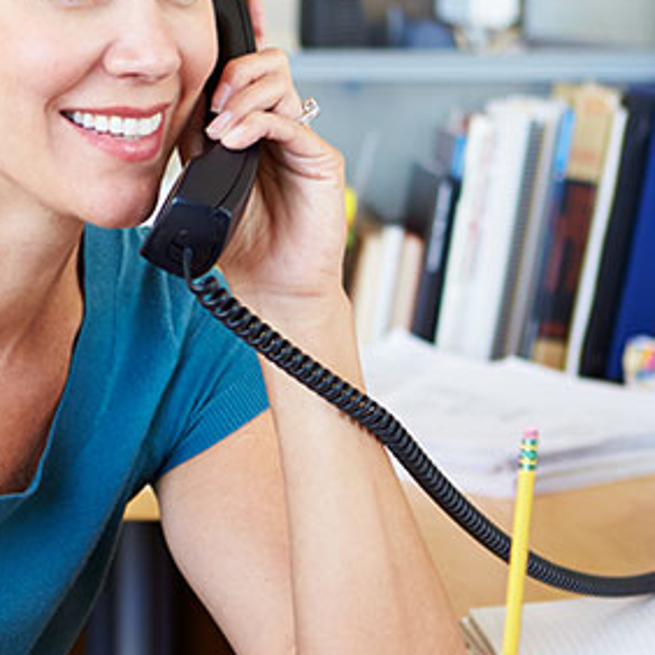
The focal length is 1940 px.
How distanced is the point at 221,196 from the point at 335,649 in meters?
0.28

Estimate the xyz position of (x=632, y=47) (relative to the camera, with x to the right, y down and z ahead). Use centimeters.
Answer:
(39, -36, 251)

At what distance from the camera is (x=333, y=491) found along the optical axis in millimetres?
1154

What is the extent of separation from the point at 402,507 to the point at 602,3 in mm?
1750

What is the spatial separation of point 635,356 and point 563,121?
11.4 inches

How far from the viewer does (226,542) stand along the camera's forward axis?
4.08 ft

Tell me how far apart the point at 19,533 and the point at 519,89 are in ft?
4.77

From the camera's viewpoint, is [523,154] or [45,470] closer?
[45,470]

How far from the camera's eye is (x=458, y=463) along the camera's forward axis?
1626mm

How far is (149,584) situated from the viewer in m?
1.88

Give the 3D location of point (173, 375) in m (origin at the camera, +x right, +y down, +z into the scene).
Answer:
(-0.10, 0.03, 1.26)

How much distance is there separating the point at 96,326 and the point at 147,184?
0.46ft

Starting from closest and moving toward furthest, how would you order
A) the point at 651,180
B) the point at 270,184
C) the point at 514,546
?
the point at 514,546 → the point at 270,184 → the point at 651,180

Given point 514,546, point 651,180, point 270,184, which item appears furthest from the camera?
point 651,180

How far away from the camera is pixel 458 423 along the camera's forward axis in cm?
174

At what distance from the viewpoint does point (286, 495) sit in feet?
3.88

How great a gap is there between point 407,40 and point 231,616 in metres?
1.79

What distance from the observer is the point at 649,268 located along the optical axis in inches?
81.7

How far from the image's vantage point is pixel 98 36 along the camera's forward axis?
109 cm

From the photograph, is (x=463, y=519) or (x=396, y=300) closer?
(x=463, y=519)

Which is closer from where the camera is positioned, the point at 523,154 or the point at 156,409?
the point at 156,409

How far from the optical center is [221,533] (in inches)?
49.1

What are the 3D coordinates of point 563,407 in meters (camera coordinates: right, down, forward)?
(0.22, 0.08, 1.84)
